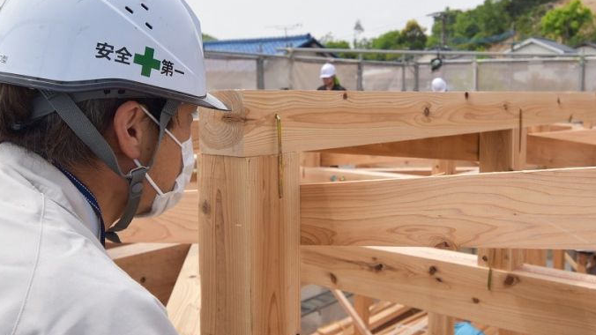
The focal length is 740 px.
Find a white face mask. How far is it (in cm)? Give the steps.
Position in the image: (178, 182)
Edge pixels: (158, 215), (178, 140)
Apparent span = sqrt((178 - 158)**2 + (215 - 140)**2) = 78 px
True span ~ 9.7 cm
Depth = focal length * true span / apparent span = 740 * 9.7 / 78 = 92.0 cm
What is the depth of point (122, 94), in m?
0.83
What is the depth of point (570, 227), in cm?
84.5
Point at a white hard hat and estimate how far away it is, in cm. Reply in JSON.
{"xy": [97, 34], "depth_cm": 81.1}
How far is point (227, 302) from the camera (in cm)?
88.1
